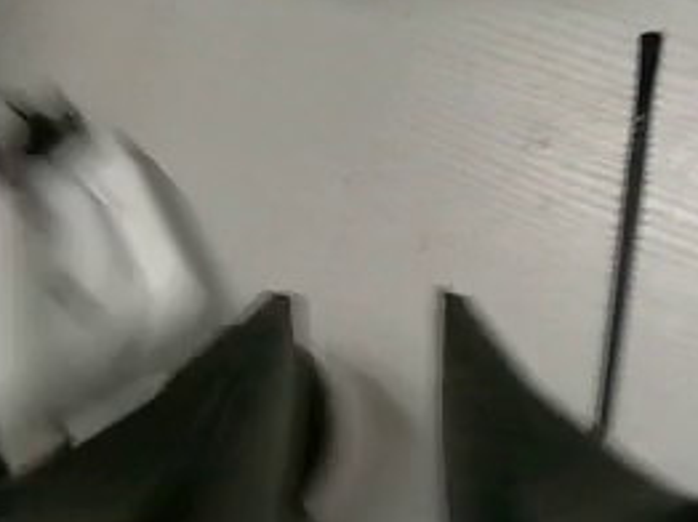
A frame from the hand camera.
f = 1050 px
Which is the far one, the spot at pixel column 217, row 145 or the thin black stick at column 630, row 227?
Options: the thin black stick at column 630, row 227 | the spot at pixel column 217, row 145
the spot at pixel column 217, row 145
Between the spot at pixel column 315, row 171 and the spot at pixel column 640, row 227, what's closest to the camera?
Options: the spot at pixel column 315, row 171 | the spot at pixel column 640, row 227
the spot at pixel column 640, row 227
If I'm looking through this camera, how far away is the spot at pixel column 286, row 35?
Options: 0.822 m | 0.418 m
0.418 m
Check whether the distance from the camera to the spot at pixel column 17, row 209 exceeds 0.4 m.
Options: Yes | No
No
How far off is the spot at pixel column 217, row 145 from the thin black stick at column 630, row 227?
Options: 0.359 m | 0.171 m
0.171 m
